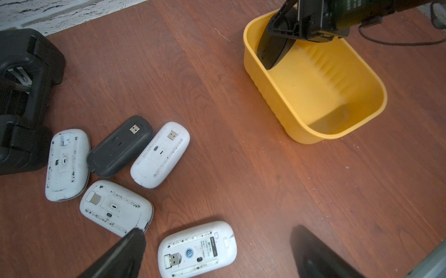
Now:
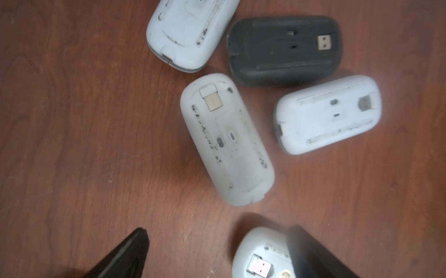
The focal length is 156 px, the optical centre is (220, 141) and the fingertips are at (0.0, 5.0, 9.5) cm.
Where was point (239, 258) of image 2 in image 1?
[159, 265]
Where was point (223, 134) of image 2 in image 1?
[108, 210]
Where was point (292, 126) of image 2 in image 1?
[140, 176]
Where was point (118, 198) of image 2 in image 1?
out of view
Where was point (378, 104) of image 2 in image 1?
[179, 129]
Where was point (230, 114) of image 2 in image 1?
[107, 197]
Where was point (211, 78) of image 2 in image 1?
[89, 189]
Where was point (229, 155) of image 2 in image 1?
[116, 217]
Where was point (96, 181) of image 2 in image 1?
out of view
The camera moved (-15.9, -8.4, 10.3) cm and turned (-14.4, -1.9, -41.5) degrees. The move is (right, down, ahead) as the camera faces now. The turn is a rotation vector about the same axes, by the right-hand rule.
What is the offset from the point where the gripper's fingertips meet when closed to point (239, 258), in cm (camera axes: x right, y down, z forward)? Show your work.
In image 1: (159, 265)
Lens distortion: small
Corrected for the turn = (159, 265) rotated by (14.4, 1.9, 41.5) degrees = (125, 155)
Shift in x = 125 - 239 = -114 px
Pixels from centre = 125 - 220 = -95 px
Depth = (focal length * move right - pixels from centre * move ahead) / shift = (156 * (-15.9) - (-95) * 10.3) / (-114) = (-2480.4 - (-978.5)) / (-114) = -1501.9 / (-114) = 13.2 cm
Right of the camera: about 1.7 cm
Down from the camera: about 9.3 cm
From the fingertips = (right, down, depth) - fingertips = (1.7, 9.3, 13.2) - (0.0, 5.0, 9.5) = (1.7, 4.3, 3.7) cm
Between the fingers? no
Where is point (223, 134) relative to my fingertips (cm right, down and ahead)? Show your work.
In image 1: (108, 210)
Lens distortion: small
Corrected for the turn = (108, 210) rotated by (14.4, 1.9, 41.5) degrees = (113, 85)
Shift in x = 113 - 223 = -110 px
Pixels from centre = 113 - 220 = -107 px
Depth = (focal length * move right - pixels from centre * move ahead) / shift = (156 * (-15.9) - (-107) * 10.3) / (-110) = (-2480.4 - (-1102.1)) / (-110) = -1378.3 / (-110) = 12.5 cm
Right of the camera = (x - centre x) * depth / focal length = (223 - 220) * 12.5 / 156 = 0.2 cm
Down from the camera = (y - centre y) * depth / focal length = (134 - 141) * 12.5 / 156 = -0.6 cm
From the fingertips = (right, down, depth) - fingertips = (0.2, -0.6, 12.5) - (0.0, 5.0, 9.5) = (0.2, -5.6, 3.0) cm
Between the fingers? no
